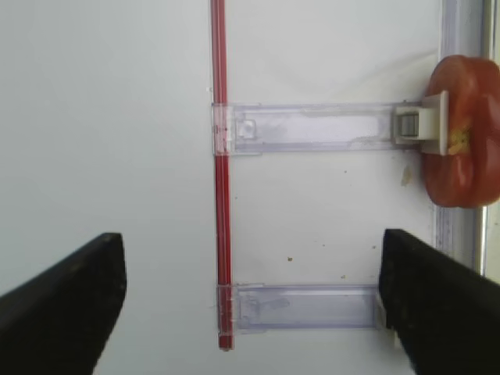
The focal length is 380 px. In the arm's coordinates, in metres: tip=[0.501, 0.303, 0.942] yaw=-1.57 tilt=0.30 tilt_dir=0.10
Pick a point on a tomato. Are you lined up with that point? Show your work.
Tomato: pixel (463, 133)
Going straight down, the gripper lands at: (256, 187)
Error right in the image ≈ 0.123 m
Error up in the image ≈ 0.040 m
Image right, in the arm's axes = (cos(yaw), sin(yaw)) = (cos(-1.57), sin(-1.57)) = (0.001, -1.000)
Image up, in the arm's axes = (-sin(yaw), cos(yaw)) = (1.000, 0.001)
Move = error right · image right + error up · image up = 0.123 · (0.001, -1.000) + 0.040 · (1.000, 0.001) = (0.040, -0.123) m
Goal = tip + move = (0.501, 0.303) + (0.040, -0.123) = (0.541, 0.180) m
Distance to move = √(0.040² + (-0.123)²) = 0.129 m
Lined up (within 0.02 m)? 0.129 ≥ 0.02, so no
